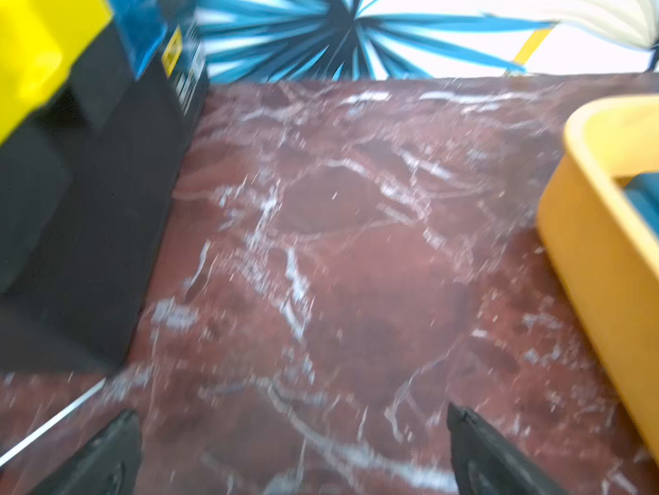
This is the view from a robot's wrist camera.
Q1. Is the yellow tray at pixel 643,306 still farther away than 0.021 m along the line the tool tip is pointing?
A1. Yes.

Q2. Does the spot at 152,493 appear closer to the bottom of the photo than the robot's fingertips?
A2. Yes.

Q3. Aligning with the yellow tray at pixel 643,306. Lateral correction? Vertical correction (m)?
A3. Right by 0.149 m / up by 0.005 m.

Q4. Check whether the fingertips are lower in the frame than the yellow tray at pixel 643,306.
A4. Yes.

